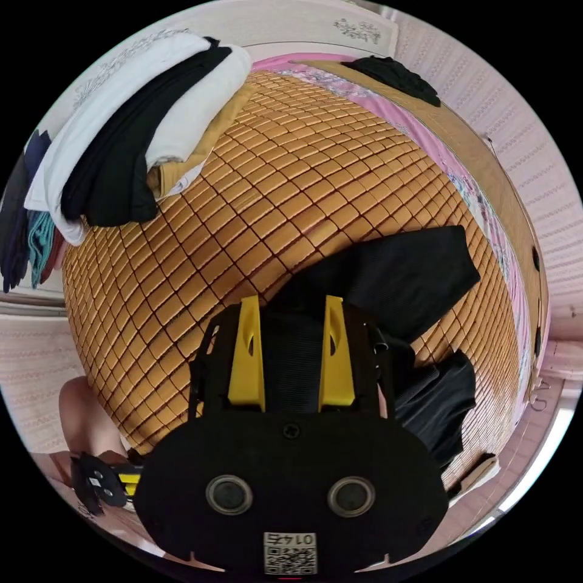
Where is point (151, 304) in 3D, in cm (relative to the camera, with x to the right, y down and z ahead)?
(-20.0, 1.2, 19.1)

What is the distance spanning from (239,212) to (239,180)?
0.195 feet

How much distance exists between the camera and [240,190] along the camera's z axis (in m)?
0.208

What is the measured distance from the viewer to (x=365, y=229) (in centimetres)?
21.1

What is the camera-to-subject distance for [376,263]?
0.202 meters

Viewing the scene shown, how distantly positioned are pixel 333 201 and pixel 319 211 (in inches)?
1.10

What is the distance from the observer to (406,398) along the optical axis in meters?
0.174

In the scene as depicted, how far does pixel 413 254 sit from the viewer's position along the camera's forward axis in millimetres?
211

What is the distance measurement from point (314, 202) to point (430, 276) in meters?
0.209

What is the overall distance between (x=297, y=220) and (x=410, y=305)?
0.645 feet

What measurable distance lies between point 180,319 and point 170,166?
211 mm

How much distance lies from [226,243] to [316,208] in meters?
0.127

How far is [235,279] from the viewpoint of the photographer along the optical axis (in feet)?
0.656

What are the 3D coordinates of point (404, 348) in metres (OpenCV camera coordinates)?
(0.153, 0.071, 0.195)

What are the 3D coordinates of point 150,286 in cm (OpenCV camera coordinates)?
(-20.4, -1.4, 19.4)

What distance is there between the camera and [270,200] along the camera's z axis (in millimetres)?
208

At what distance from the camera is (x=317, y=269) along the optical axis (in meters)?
0.201

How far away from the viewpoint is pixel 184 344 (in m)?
0.191
